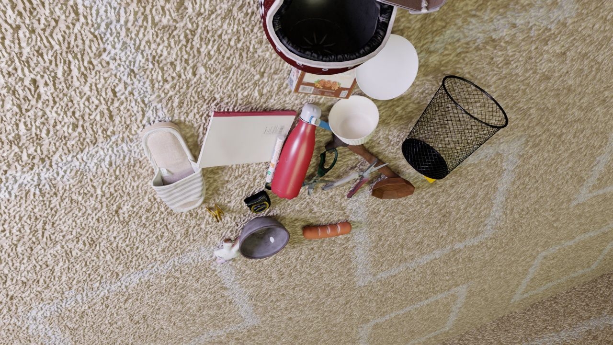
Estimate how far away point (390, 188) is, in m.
1.28
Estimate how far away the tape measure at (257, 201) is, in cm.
115.7
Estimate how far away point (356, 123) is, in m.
0.99
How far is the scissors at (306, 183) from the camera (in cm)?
114.1
